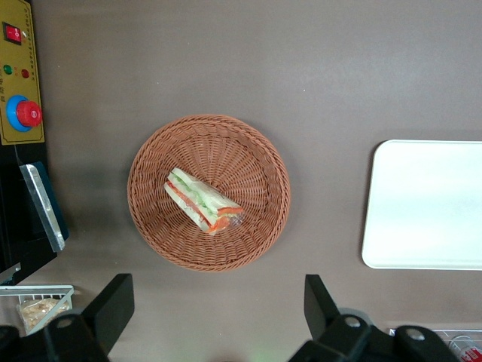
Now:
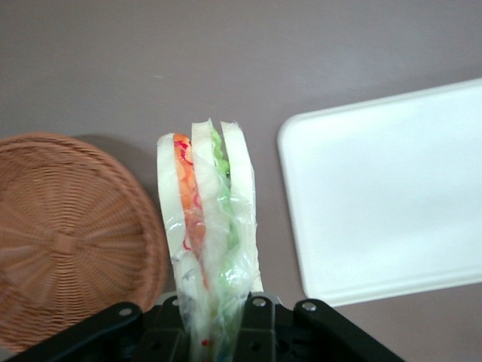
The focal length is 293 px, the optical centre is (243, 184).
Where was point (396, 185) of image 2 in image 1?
[438, 198]
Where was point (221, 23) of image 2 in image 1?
[358, 64]
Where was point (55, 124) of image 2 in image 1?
[222, 107]
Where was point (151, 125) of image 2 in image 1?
[290, 123]
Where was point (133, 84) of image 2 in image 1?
[285, 92]
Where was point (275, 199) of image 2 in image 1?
[358, 191]
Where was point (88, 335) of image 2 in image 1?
on the gripper
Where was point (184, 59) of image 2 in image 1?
[325, 83]
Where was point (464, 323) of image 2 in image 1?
[453, 294]
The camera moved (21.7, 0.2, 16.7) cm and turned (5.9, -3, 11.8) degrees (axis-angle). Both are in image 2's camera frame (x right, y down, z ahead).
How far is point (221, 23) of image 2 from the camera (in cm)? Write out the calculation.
In image 1: (358, 64)
Lens distortion: small
With the camera's turn undone = (358, 64) rotated by (-5.9, 3, -11.8) degrees = (347, 74)
Parallax in x = 347 − 221 = 126 px
Pixels from centre = 347 − 243 = 104 px
Depth = (focal length × move right − pixels from centre × move ahead) / parallax = (293 × 21.7 − 104 × 16.7) / 126 = (6358.1 − 1736.8) / 126 = 4621.3 / 126 = 36.7 cm
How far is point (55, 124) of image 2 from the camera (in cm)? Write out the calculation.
In image 1: (222, 107)
Lens distortion: small
With the camera's turn undone = (222, 107) rotated by (-5.9, 3, -11.8) degrees = (226, 143)
Parallax in x = 226 − 55 = 171 px
Pixels from centre = 226 − 243 = -17 px
Depth = (focal length × move right − pixels from centre × move ahead) / parallax = (293 × 21.7 − (-17) × 16.7) / 171 = (6358.1 − (-283.9)) / 171 = 6642 / 171 = 38.8 cm
